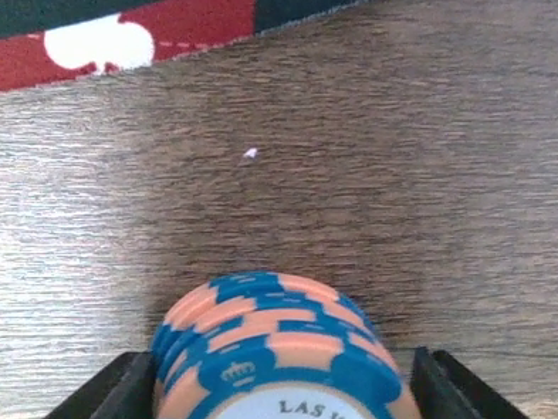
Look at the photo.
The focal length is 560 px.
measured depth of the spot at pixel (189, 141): 9 cm
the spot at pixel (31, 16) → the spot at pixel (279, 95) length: 4 cm
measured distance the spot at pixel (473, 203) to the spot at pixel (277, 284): 4 cm
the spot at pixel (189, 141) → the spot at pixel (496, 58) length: 5 cm
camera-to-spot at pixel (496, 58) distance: 8 cm
